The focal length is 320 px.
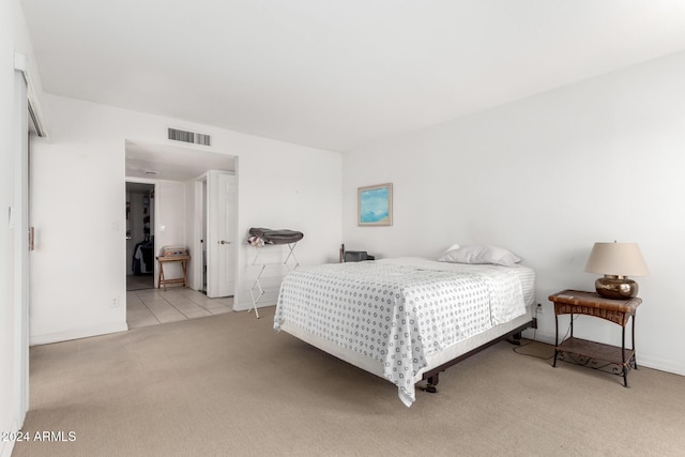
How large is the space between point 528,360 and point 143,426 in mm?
3109

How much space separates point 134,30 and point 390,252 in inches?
160

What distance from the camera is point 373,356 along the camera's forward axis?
2234 mm

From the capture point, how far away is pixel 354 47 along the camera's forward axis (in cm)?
264

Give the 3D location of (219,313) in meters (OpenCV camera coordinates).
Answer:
(-1.78, 1.23, 4.64)

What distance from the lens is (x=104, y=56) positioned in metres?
2.75

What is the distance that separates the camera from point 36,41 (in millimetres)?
2531

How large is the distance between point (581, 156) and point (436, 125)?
185 cm

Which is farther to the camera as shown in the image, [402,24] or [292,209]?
[292,209]

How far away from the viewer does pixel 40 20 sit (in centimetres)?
229

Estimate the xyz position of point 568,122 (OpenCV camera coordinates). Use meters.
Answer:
(2.33, -1.09, 3.29)

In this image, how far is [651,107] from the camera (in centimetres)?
284

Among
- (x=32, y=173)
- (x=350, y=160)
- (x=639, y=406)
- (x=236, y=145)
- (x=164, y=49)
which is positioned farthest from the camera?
(x=350, y=160)

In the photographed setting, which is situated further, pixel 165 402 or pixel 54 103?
pixel 54 103

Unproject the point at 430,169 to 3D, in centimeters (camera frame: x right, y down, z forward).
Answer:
(126, -84, 457)

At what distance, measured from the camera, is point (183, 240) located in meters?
6.96

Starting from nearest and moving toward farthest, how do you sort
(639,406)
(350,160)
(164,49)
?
1. (639,406)
2. (164,49)
3. (350,160)

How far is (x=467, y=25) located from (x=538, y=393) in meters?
2.76

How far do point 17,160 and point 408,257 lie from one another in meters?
4.00

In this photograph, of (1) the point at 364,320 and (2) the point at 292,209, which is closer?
(1) the point at 364,320

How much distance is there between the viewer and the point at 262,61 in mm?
2850

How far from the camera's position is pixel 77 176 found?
11.8ft

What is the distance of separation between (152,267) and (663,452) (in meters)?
9.42
